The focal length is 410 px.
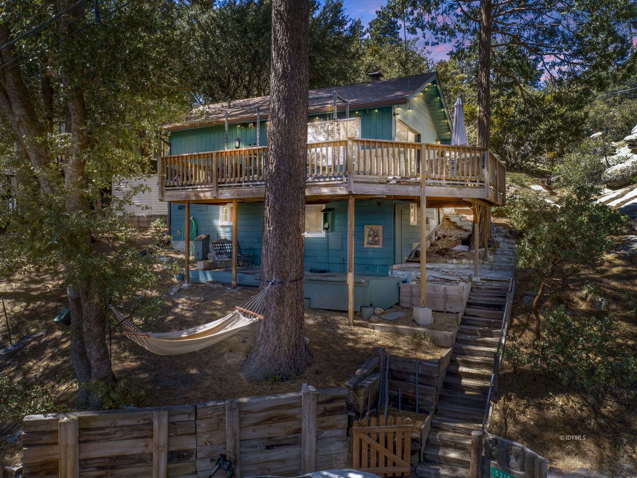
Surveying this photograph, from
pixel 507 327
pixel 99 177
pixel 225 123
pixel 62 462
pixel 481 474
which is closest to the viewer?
pixel 62 462

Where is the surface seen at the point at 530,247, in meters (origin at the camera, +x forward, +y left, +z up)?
(8.26, -4.30, -0.18)

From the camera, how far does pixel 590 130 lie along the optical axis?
944 inches

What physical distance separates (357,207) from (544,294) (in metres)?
5.31

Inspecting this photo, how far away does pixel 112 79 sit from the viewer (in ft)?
22.6

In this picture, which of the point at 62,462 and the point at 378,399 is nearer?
the point at 62,462

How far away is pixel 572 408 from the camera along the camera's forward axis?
7195 mm

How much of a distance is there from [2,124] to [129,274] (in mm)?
4232

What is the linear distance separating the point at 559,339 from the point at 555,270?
1.78 meters

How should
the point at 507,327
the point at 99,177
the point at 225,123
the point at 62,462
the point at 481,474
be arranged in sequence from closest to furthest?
the point at 62,462 < the point at 481,474 < the point at 99,177 < the point at 507,327 < the point at 225,123

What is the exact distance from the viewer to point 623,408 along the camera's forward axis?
23.3ft

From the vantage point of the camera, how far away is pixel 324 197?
10367mm

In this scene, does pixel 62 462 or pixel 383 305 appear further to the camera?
pixel 383 305

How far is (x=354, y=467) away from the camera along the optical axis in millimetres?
5555

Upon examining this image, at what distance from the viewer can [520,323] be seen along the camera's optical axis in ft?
31.5

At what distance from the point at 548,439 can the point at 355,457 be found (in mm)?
3502

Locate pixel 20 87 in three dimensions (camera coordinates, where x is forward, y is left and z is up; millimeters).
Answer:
(6836, 5011, 2534)

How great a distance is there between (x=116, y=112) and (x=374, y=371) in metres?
6.45

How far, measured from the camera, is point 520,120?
659 inches

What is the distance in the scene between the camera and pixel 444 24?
1484 centimetres

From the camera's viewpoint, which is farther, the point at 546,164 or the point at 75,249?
the point at 546,164

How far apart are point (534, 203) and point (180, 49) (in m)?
10.9

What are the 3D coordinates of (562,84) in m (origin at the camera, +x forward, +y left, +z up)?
(14.20, -8.50, 5.37)
